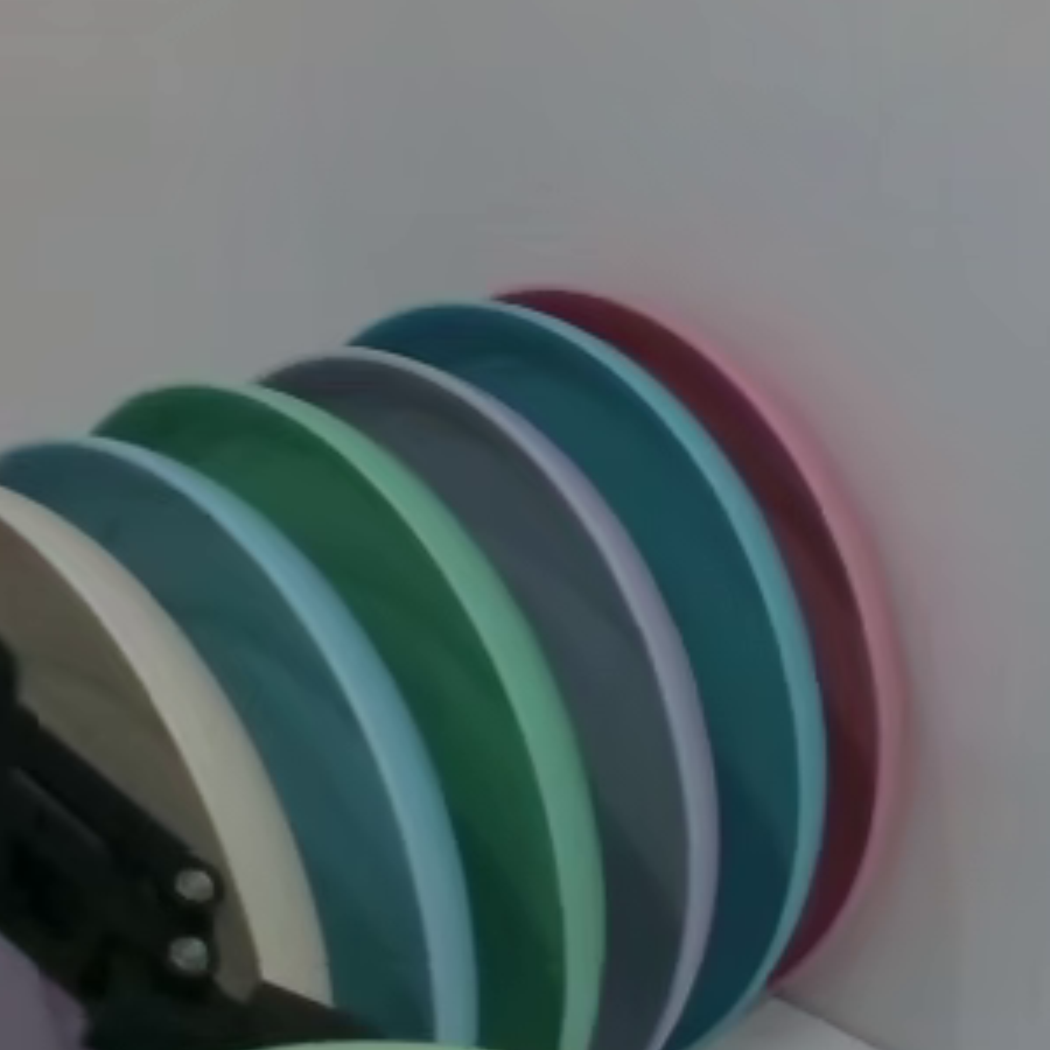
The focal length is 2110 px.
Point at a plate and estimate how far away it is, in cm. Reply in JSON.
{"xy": [407, 568], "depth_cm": 40.5}
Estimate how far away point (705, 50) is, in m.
0.48
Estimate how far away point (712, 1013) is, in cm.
48.3
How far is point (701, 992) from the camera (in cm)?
48.1
